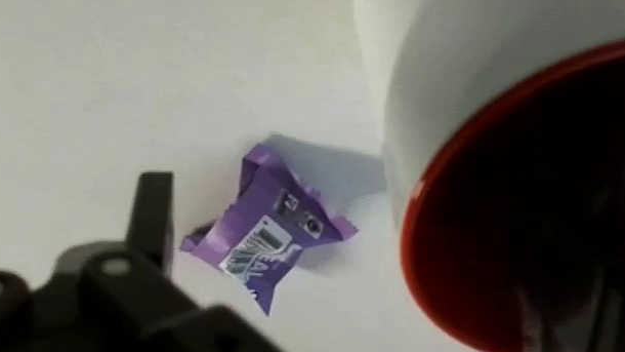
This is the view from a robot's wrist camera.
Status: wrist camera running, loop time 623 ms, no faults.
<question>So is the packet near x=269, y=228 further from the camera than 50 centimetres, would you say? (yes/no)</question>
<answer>no</answer>
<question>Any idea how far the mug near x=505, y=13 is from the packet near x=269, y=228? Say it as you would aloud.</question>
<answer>fourteen centimetres</answer>
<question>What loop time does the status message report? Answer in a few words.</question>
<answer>623 ms</answer>
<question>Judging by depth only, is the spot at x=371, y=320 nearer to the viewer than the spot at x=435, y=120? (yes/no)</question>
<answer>no</answer>
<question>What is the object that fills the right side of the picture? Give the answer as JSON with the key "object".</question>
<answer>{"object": "mug or cup"}</answer>
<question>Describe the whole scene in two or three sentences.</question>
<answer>A small purple wrapped item with printed labels lies on a plain white surface. To its right is a white cup-like container with a red rim and a dark inside. Black gripper parts show at the lower left.</answer>
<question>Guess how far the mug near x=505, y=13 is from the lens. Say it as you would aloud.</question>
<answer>sixteen centimetres</answer>
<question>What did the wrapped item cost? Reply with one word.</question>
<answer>Unknown</answer>
